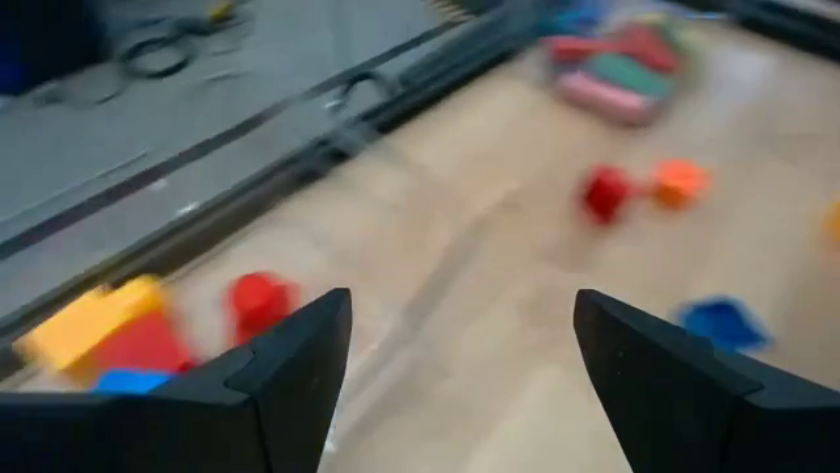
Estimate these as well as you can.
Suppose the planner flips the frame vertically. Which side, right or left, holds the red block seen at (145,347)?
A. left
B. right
A
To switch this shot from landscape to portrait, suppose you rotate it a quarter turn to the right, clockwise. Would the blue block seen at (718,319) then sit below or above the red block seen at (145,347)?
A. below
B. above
A
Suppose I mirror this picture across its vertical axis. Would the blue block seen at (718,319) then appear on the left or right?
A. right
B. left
B
